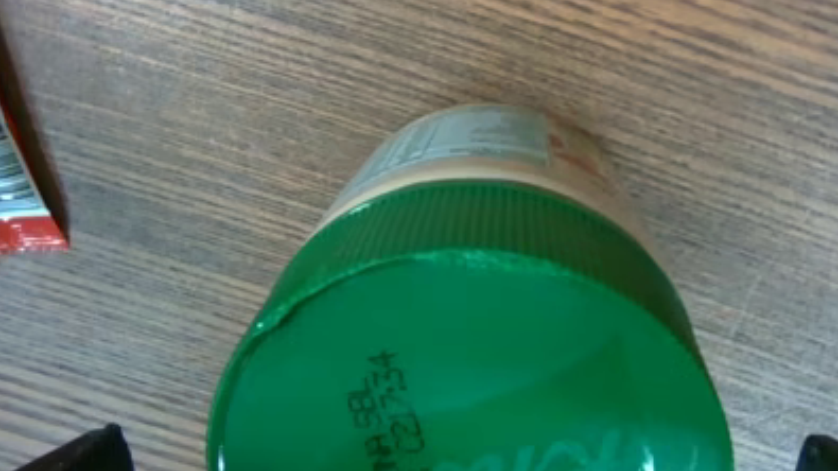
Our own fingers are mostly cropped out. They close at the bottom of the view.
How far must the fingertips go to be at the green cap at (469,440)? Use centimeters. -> around 2 centimeters
